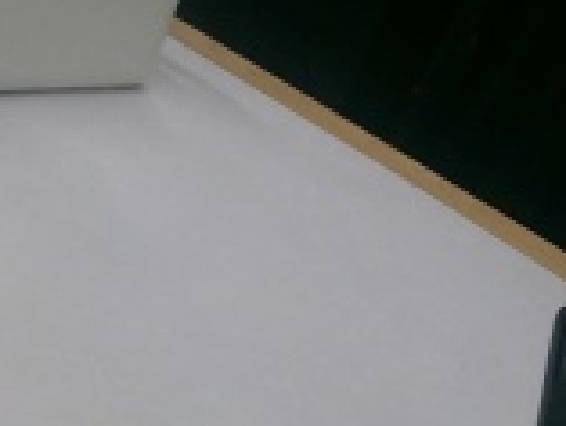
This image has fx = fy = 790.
Please tell me the depth of point [45, 102] as seen from the camera.
(1) 223 millimetres
(2) 412 millimetres
-> 2
From the camera's point of view, which is nearer: point [127, 30] or point [113, 268]?
(1) point [127, 30]
(2) point [113, 268]
-> 2
Measure point [308, 74] to point [210, 5], straight line.
(1) 275 millimetres
(2) 563 millimetres
(3) 1151 millimetres
(4) 2354 millimetres
-> 1
How far away from the viewer does point [423, 380] sit?
(1) 709 millimetres
(2) 313 millimetres
(3) 471 millimetres
-> 2
Say whether point [412, 34] is located less than 1000 millimetres from the camera that shot this.
(1) Yes
(2) No
-> 2
Report the depth value at point [210, 5].
(1) 1156 millimetres
(2) 2801 millimetres
(3) 1799 millimetres
(4) 743 millimetres
-> 3
So is point [308, 74] further from the camera than 900 millimetres, would you say?
(1) Yes
(2) No
-> 1
